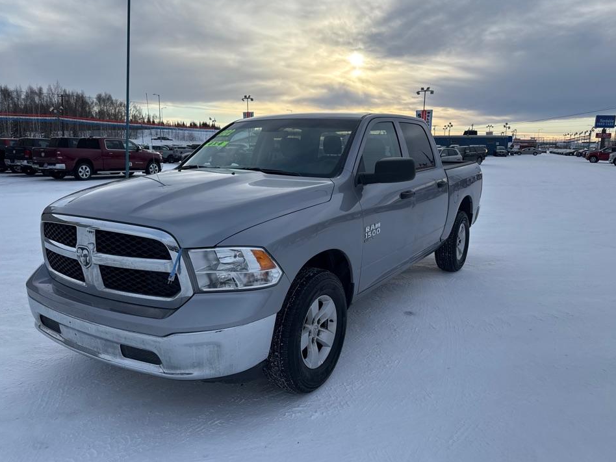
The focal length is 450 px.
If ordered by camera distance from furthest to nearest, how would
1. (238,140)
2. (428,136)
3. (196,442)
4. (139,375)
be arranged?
(428,136)
(238,140)
(139,375)
(196,442)

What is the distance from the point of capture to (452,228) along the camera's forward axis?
5459 millimetres

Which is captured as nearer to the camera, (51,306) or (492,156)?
(51,306)

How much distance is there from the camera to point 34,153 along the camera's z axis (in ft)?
58.6

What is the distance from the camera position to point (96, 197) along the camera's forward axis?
2808 millimetres

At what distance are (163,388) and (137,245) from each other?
1.17 metres

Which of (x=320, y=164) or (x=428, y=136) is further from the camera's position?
(x=428, y=136)

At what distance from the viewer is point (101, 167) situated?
19.1m

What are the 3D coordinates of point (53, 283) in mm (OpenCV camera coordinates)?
(-1600, 331, 2862)

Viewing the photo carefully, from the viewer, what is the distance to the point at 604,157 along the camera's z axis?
44.5m

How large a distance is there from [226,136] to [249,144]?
47 cm

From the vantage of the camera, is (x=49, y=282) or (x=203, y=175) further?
(x=203, y=175)

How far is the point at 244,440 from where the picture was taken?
2.54 m

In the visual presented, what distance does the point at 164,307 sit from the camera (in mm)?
2379

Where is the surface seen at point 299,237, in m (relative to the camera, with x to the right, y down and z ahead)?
(-0.05, 0.04, 2.67)

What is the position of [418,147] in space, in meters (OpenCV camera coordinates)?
(1.16, -0.88, 4.74)

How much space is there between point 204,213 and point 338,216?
959mm

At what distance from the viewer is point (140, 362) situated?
96.1 inches

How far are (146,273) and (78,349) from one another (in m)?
0.70

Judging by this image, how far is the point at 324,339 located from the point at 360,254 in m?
0.70

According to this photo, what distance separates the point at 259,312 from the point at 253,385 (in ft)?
3.11

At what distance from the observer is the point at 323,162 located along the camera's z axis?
11.5ft

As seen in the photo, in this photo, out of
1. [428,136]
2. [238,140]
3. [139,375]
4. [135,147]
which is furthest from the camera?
[135,147]
